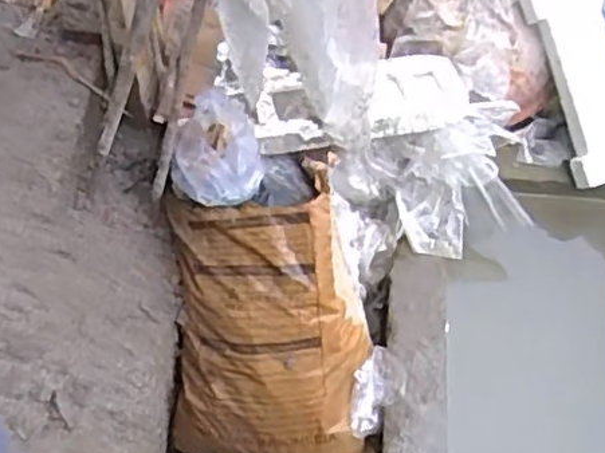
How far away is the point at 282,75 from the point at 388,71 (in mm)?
193

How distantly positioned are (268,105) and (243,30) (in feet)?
1.574

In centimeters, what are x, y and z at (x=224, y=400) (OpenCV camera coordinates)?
(-12.5, 27.8, 123.9)

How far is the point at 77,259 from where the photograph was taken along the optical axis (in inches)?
47.10

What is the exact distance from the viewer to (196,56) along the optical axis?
4.757 feet

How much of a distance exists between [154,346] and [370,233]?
482mm

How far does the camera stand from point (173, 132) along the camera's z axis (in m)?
1.193

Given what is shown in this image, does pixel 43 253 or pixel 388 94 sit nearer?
pixel 43 253

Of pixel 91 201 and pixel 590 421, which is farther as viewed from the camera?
pixel 590 421

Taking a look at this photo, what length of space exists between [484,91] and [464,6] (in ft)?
0.573

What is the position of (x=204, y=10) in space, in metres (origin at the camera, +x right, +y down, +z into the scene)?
(-0.185, -0.409, 1.458)

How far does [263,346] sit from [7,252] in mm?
403

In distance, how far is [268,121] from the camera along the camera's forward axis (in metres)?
1.334

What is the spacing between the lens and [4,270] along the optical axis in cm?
108.6

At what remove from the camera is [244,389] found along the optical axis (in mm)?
1222

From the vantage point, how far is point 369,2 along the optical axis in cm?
110.0

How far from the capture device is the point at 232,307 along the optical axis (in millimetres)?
1200

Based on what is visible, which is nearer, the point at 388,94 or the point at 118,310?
the point at 118,310

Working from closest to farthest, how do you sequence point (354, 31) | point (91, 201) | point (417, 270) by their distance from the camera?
1. point (354, 31)
2. point (91, 201)
3. point (417, 270)

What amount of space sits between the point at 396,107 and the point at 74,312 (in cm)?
64.5

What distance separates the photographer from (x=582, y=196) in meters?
1.569

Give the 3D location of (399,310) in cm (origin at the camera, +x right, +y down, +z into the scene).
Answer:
(16.9, 14.7, 135.9)

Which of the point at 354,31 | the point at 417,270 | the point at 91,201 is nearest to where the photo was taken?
the point at 354,31
